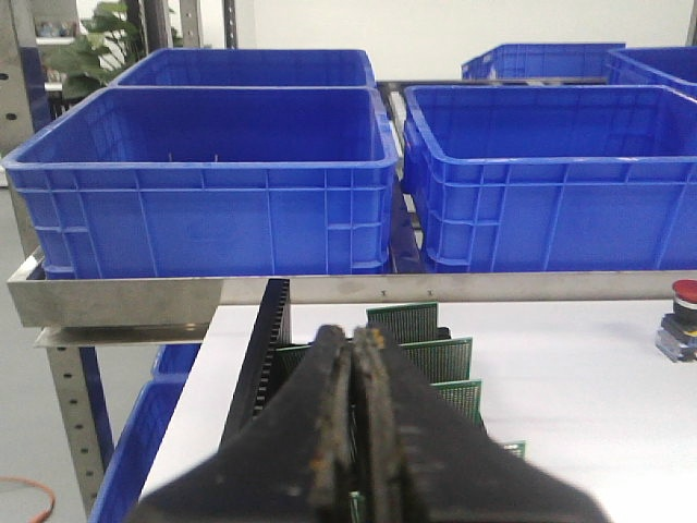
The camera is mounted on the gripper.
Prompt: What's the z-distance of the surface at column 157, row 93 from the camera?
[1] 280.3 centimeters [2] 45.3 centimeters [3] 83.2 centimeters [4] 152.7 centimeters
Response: [3]

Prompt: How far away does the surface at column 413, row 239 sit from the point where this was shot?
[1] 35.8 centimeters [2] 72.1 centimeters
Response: [2]

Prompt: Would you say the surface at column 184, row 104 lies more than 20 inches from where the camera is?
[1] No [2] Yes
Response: [2]

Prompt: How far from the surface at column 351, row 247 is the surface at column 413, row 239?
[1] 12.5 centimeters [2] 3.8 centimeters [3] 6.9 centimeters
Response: [1]

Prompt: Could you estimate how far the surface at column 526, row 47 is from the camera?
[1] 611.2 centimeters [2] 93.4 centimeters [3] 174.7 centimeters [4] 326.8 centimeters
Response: [3]

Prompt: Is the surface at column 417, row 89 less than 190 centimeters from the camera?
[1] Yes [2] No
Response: [1]

